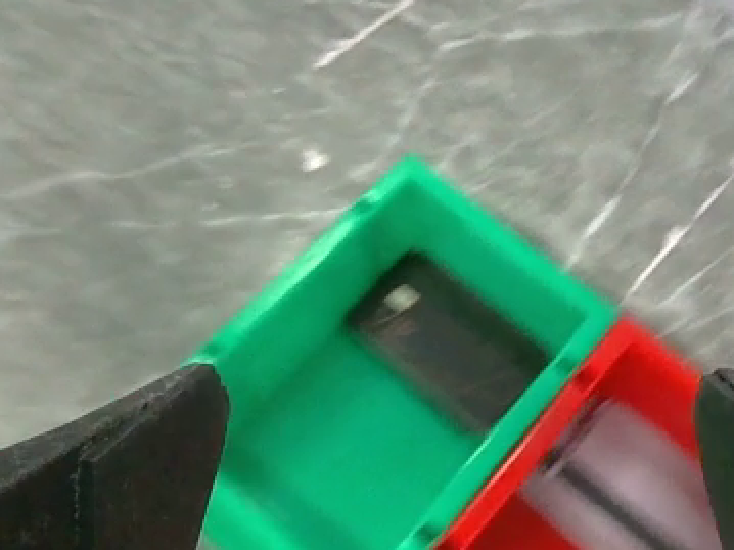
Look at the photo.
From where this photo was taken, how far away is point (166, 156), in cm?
46.5
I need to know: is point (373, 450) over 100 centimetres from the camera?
no
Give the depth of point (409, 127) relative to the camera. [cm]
46.9
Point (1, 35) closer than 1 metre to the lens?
yes
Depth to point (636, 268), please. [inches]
16.9
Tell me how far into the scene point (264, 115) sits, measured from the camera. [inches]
18.7
